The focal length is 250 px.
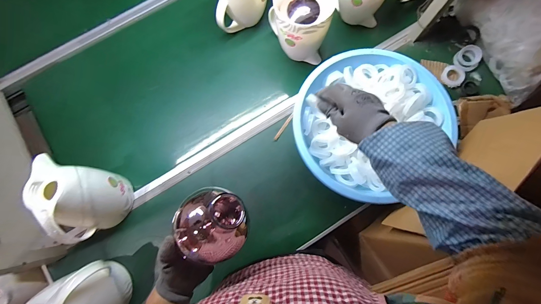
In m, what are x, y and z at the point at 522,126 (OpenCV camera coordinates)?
(0.524, -0.052, 0.521)

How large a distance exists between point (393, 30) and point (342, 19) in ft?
0.644

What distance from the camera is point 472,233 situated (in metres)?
0.286

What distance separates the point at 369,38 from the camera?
2.840 feet

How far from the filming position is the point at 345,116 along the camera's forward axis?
15.07 inches

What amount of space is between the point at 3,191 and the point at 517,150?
133.1 cm

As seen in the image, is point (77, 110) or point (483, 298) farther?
point (77, 110)

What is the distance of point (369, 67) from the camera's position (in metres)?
0.633

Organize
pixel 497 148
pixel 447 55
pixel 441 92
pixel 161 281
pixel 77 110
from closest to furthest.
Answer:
pixel 161 281, pixel 497 148, pixel 441 92, pixel 447 55, pixel 77 110

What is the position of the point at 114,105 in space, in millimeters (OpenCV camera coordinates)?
(-559, -167, 898)

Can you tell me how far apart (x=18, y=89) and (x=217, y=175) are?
72.3 cm

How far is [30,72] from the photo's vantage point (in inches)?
30.70

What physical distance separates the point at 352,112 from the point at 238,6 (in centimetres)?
53.1

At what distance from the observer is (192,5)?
88.2cm

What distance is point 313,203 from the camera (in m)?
0.690

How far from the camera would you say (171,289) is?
435 millimetres

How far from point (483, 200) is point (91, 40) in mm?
1066

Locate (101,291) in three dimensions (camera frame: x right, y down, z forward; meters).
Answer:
(-0.386, 0.319, 0.572)

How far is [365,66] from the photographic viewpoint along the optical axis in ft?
2.077

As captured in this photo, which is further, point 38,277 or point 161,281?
point 38,277

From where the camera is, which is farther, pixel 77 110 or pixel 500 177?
pixel 77 110

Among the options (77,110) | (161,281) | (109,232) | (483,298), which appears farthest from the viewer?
(77,110)

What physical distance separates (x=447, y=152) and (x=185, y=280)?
0.459 meters
